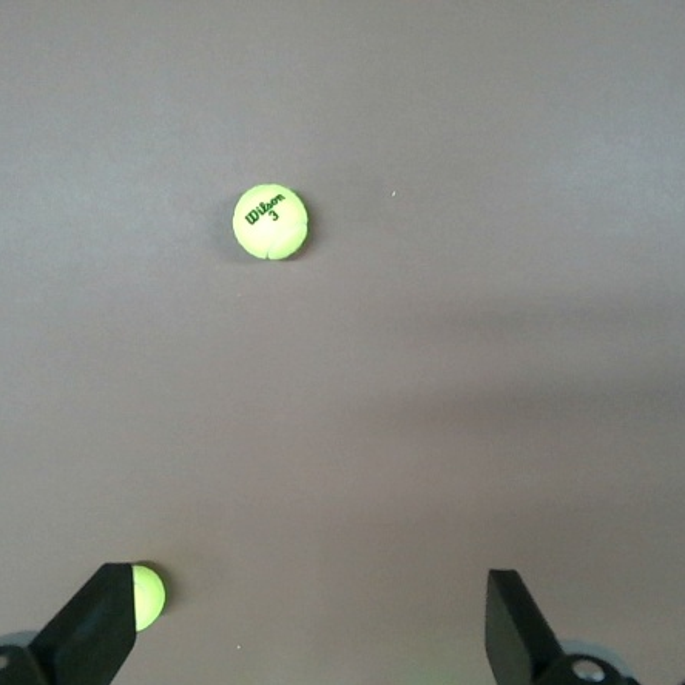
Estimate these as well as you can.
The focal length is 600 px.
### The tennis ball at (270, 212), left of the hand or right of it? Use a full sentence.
To bring the tool in line with the tennis ball at (270, 212), nudge it left.

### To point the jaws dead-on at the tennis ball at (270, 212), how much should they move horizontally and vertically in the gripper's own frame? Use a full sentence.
The gripper should go 60 millimetres to the left and 176 millimetres up.

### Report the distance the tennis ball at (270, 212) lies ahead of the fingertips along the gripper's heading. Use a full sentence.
For the fingertips to be even with the tennis ball at (270, 212), the arm must advance 383 millimetres.

